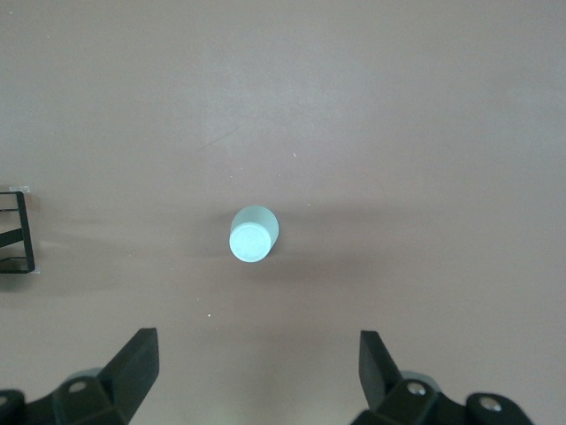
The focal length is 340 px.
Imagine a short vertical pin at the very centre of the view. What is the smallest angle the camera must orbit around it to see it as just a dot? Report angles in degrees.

10

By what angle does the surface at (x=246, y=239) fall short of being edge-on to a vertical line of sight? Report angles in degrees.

82

